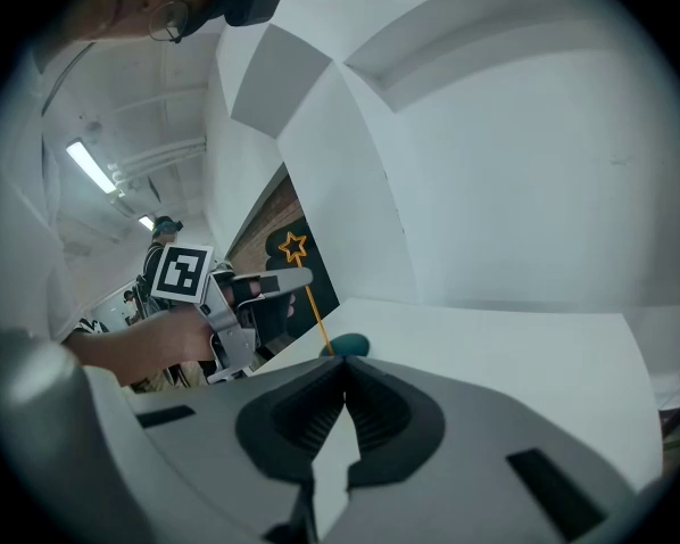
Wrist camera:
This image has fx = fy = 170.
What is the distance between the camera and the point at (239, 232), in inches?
75.1in

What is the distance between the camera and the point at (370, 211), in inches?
17.2in

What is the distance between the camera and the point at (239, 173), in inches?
44.5in

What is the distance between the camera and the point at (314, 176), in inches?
20.8in

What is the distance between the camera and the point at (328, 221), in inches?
22.8in

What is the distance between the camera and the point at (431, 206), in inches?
18.4in

